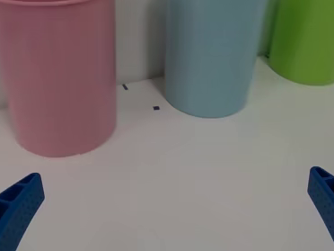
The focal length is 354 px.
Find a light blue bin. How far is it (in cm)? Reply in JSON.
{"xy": [216, 39], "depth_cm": 50.8}
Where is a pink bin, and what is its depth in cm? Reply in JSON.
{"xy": [50, 62], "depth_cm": 41.0}
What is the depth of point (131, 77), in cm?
66.2
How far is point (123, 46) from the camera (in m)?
0.621
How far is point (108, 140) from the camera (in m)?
0.526
